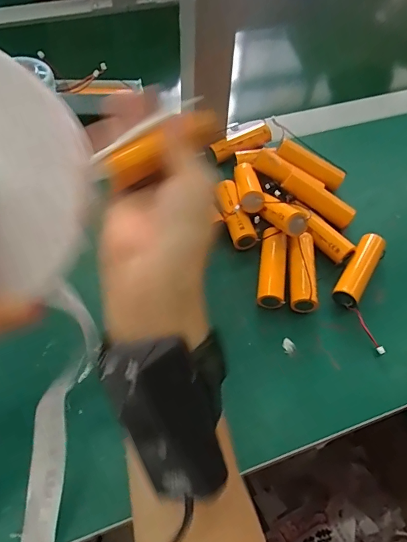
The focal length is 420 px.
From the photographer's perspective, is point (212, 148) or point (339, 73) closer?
point (212, 148)

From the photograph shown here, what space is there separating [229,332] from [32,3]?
0.597 m

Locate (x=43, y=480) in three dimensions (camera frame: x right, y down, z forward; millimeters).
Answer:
(-93, 121, 244)

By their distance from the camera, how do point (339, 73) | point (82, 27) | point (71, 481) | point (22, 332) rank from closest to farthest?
point (71, 481) < point (22, 332) < point (82, 27) < point (339, 73)

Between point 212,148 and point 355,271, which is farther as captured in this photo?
point 212,148

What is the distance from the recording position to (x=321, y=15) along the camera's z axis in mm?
797

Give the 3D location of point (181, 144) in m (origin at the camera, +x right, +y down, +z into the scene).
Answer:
(-0.013, -0.076, 0.251)

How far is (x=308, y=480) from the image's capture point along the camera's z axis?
77.1cm

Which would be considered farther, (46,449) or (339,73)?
(339,73)

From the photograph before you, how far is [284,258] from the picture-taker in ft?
1.194

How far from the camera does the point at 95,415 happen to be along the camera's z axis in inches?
11.95

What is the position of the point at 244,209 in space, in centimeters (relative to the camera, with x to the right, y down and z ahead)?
(3.6, -5.5, 37.3)

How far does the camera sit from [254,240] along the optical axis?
1.234 feet

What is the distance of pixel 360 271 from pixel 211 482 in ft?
0.800

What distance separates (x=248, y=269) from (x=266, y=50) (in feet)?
2.059

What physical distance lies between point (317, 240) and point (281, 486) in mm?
573

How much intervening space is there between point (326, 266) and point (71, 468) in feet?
0.851

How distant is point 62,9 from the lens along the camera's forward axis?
0.621m

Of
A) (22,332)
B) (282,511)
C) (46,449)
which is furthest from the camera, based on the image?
(282,511)

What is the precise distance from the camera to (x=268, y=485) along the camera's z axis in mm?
761

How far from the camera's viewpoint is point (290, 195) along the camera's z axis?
39.4cm

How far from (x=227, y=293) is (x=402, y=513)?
640mm

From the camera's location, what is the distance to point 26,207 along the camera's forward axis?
208 millimetres
